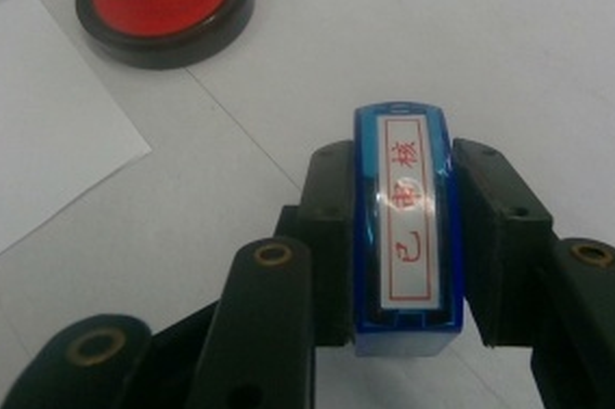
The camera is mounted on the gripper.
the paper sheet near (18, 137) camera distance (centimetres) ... 16.9
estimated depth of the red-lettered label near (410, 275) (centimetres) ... 8.0
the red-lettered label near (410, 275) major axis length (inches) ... 1.4
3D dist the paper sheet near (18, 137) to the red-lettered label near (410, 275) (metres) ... 0.161
